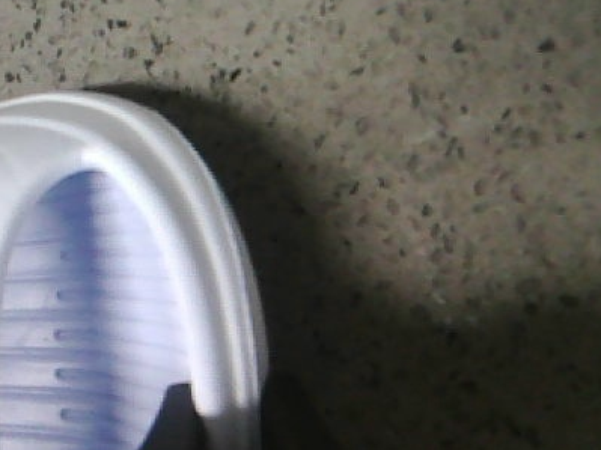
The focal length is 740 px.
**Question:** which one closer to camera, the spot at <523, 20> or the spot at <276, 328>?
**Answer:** spot at <523, 20>

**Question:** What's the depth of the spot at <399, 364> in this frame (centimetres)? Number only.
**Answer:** 13.5

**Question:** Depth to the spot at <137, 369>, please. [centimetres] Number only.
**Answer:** 14.0

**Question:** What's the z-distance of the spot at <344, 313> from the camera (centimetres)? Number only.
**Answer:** 14.0

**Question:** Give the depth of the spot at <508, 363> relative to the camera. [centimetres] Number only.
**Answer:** 12.6

